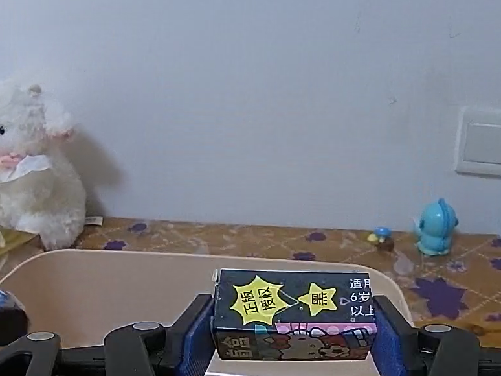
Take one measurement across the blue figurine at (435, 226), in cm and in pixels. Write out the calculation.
Physical size ≈ 7.3 cm
Edge pixels: (427, 255), (444, 200)
Apparent size = sqrt((444 - 427)^2 + (255 - 200)^2) = 58 px
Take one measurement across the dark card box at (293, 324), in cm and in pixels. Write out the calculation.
Physical size ≈ 2.6 cm
Edge pixels: (293, 359), (295, 271)
Apparent size = sqrt((295 - 293)^2 + (359 - 271)^2) = 88 px
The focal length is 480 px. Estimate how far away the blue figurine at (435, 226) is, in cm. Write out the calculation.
Depth = focal length * physical size / apparent size = 480 * 7.3 / 58 = 60.4 cm
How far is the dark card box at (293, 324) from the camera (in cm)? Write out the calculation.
Depth = focal length * physical size / apparent size = 480 * 2.6 / 88 = 14.2 cm
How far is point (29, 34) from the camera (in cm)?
59.0
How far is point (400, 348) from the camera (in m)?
0.104
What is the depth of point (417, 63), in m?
0.568
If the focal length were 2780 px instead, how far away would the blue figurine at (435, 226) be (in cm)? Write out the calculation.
Depth = focal length * physical size / apparent size = 2780 * 7.3 / 58 = 349.9 cm
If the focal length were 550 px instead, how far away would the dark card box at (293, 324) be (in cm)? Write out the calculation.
Depth = focal length * physical size / apparent size = 550 * 2.6 / 88 = 16.2 cm
